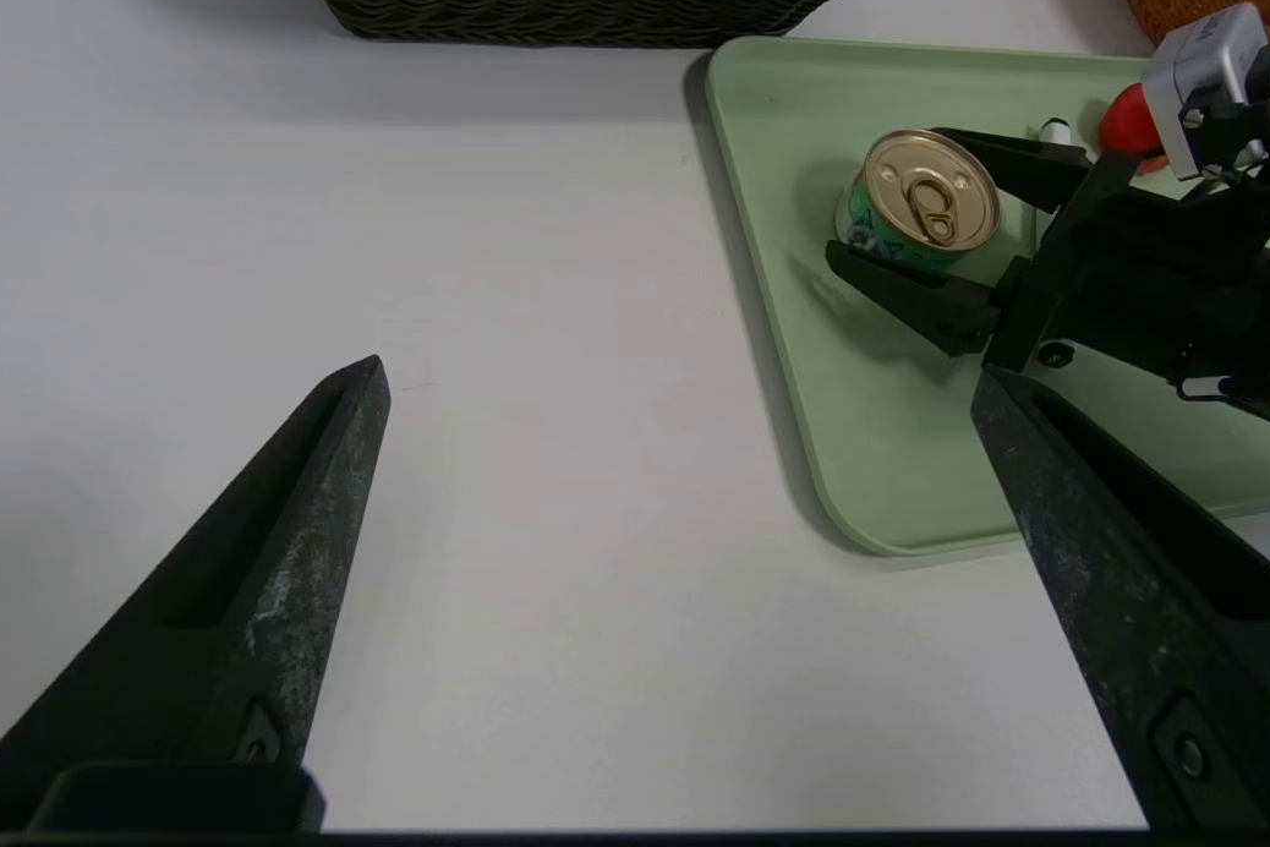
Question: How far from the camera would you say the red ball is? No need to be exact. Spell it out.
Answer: Seventeen inches.

